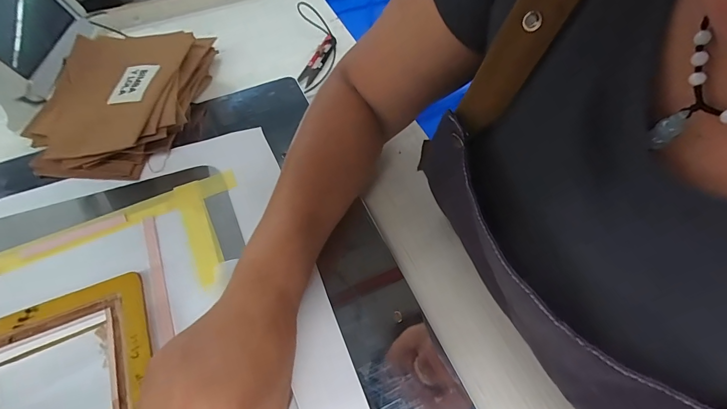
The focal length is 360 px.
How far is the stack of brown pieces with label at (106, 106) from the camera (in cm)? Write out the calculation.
Edge pixels: (34, 172), (214, 38)
True size ≈ 26.5 cm
Size in pixels = √((214 − 34)² + (172 − 38)²) = 224 px
Depth = focal length × true size ÷ size in pixels = 360 × 26.5 ÷ 224 = 42.6 cm
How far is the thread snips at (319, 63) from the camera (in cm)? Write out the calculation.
Edge pixels: (333, 36), (301, 87)
True size ≈ 8.4 cm
Size in pixels = √((333 − 301)² + (87 − 36)²) = 60 px
Depth = focal length × true size ÷ size in pixels = 360 × 8.4 ÷ 60 = 50.4 cm
